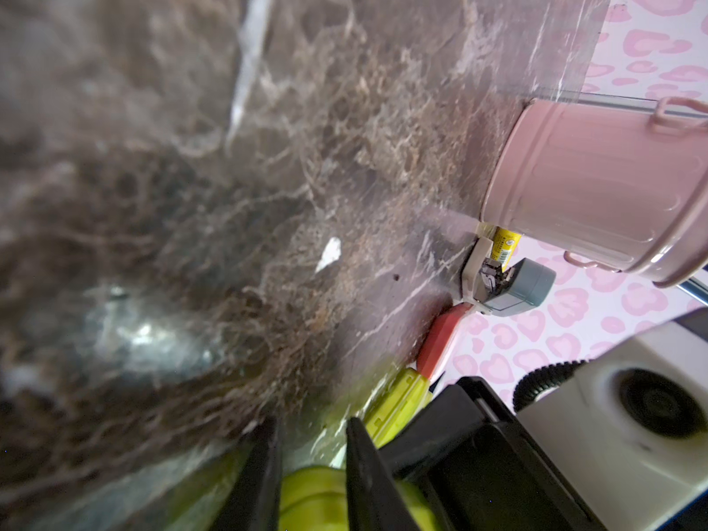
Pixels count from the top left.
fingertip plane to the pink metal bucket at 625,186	11.0 centimetres
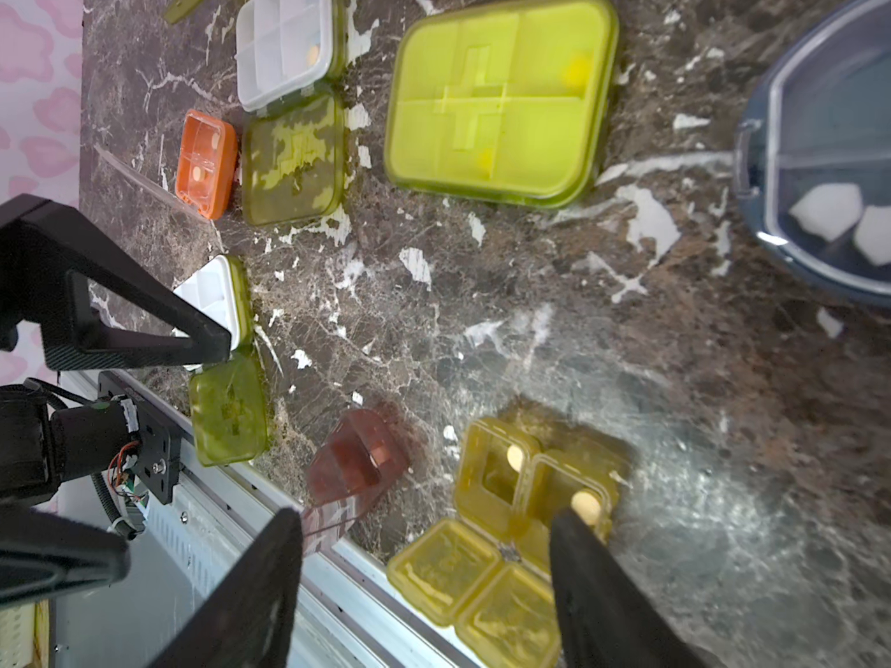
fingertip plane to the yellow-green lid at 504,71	11.6 centimetres
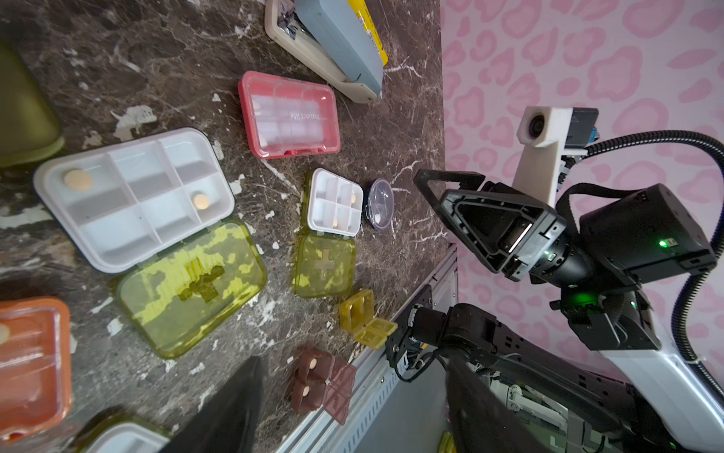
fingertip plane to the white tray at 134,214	8.2 centimetres
